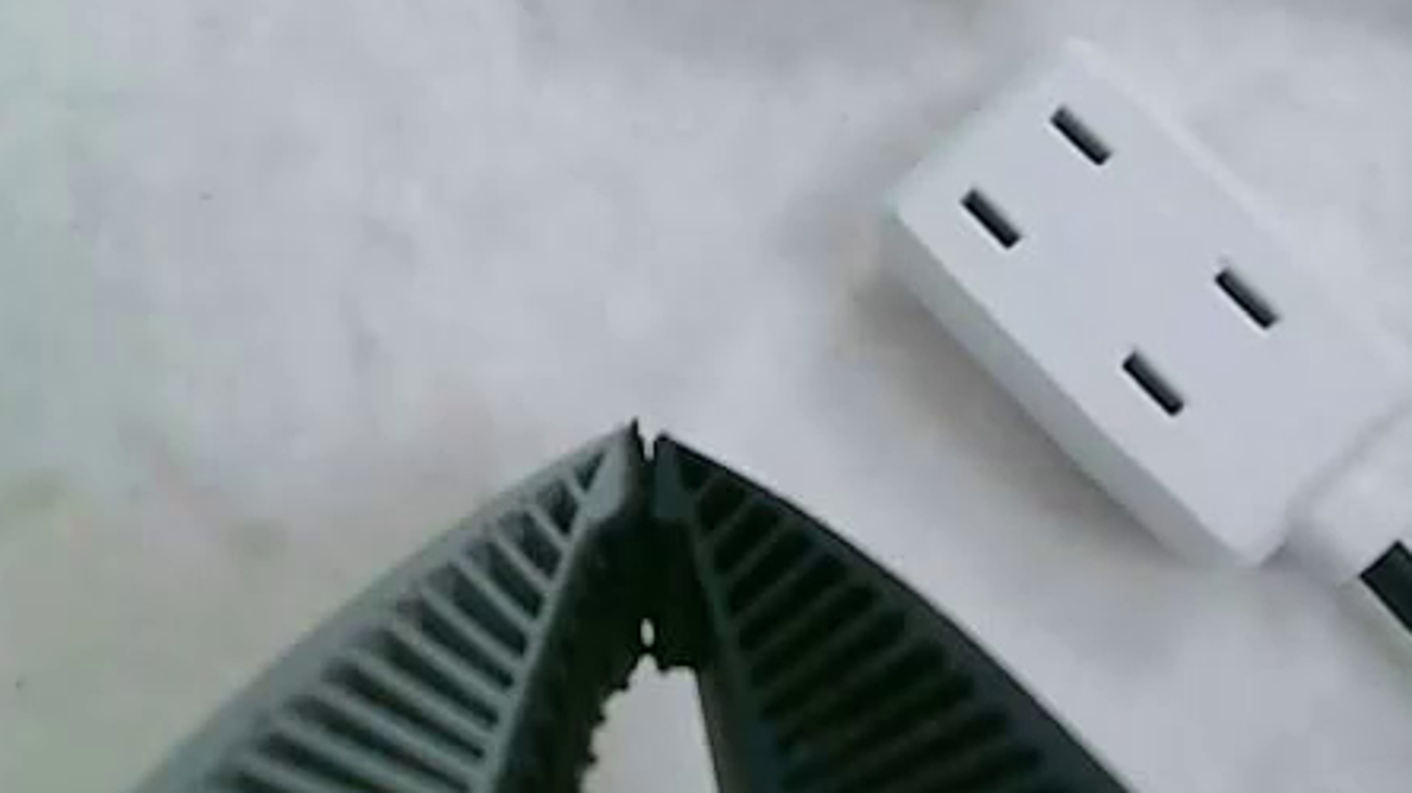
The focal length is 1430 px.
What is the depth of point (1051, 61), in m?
0.168
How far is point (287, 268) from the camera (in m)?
0.199
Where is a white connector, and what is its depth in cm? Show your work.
Location: (1067, 236)
Edge pixels: (968, 126), (1376, 557)
Apparent span = √((1376 - 968)² + (557 - 126)²) = 593 px
Actual span ≈ 6.3 cm
Distance = focal length × actual span / apparent span = 1430 × 6.3 / 593 = 15.2 cm
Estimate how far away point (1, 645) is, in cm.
19.6
